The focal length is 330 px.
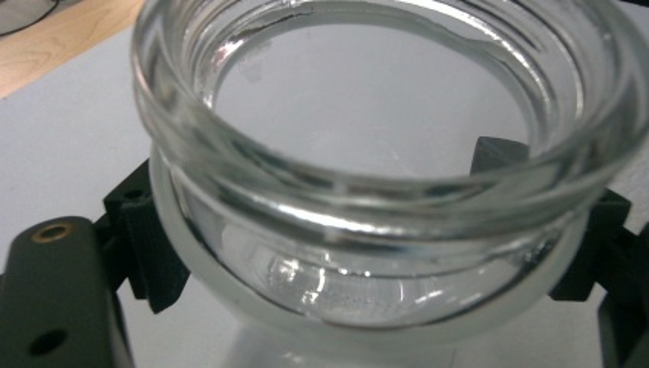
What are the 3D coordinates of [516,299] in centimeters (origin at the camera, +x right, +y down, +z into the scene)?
(4.2, 2.5, 7.3)

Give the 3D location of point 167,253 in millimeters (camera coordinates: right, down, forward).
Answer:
(-38, 17, 81)

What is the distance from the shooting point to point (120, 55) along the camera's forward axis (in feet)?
0.80

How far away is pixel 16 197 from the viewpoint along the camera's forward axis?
0.17 meters

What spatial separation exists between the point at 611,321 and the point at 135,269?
0.10 m

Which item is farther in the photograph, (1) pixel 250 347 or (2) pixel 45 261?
(1) pixel 250 347

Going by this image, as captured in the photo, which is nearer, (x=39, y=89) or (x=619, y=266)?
(x=619, y=266)

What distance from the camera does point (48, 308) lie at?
0.05m

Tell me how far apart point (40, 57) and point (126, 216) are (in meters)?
0.28

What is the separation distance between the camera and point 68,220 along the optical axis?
0.07 metres

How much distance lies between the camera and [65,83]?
0.732ft

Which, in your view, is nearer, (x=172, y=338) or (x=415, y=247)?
(x=415, y=247)

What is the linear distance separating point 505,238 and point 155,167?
90 mm

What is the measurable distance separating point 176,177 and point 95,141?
150 mm

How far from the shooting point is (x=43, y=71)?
25.2cm

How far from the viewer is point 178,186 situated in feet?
0.28

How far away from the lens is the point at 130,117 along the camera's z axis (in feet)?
0.69

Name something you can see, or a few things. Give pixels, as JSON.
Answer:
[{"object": "glass jar", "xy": [383, 190]}]
